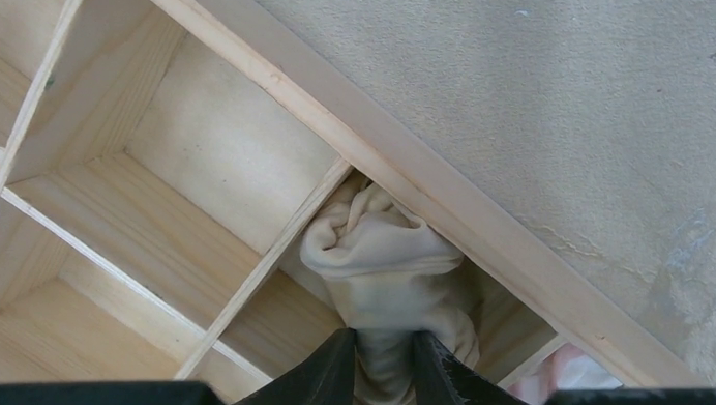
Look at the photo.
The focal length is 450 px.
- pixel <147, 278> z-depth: 5.6 inches.
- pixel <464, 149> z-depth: 6.3 inches.
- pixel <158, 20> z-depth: 5.9 inches.
